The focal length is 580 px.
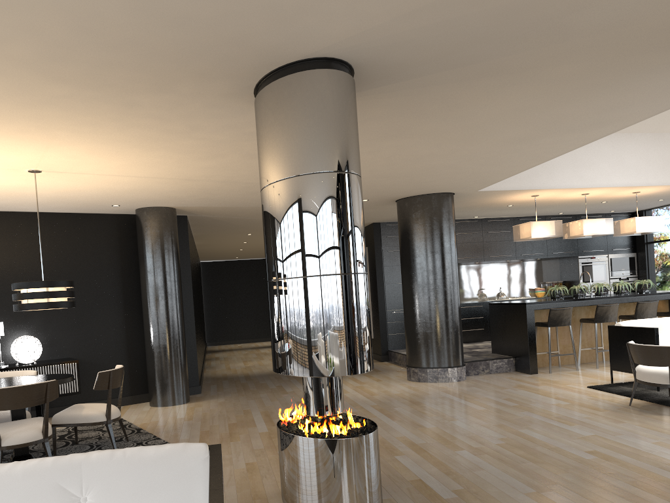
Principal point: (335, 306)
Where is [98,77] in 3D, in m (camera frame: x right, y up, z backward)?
(-1.39, 1.35, -3.40)

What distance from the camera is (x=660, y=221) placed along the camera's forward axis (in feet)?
30.7

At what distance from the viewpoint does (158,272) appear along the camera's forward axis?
25.8 ft

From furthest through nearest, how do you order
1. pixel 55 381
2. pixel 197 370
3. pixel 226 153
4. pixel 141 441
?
pixel 197 370 → pixel 141 441 → pixel 226 153 → pixel 55 381

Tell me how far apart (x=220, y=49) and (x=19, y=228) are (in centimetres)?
564

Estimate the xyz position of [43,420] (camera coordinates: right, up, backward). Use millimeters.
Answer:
(-2476, -961, -4905)

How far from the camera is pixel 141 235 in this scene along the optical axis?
7.91 m

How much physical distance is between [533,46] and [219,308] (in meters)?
16.2

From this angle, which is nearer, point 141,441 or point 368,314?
point 368,314

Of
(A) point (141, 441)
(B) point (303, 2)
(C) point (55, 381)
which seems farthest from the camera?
(A) point (141, 441)

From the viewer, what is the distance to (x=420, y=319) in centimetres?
848

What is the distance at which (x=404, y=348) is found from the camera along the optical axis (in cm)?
1143

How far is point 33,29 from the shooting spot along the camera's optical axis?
2779mm

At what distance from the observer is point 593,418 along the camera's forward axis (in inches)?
222

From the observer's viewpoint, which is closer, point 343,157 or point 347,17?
point 347,17

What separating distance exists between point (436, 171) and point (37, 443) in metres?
4.97

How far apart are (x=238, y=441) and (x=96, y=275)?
3795 millimetres

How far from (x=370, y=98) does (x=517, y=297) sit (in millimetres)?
9442

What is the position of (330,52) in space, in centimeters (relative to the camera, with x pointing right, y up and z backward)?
(-3, 144, -326)

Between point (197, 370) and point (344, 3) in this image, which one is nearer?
point (344, 3)

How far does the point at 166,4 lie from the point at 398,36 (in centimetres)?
122

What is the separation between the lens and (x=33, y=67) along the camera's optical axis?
320 cm

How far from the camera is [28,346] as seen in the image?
706 centimetres
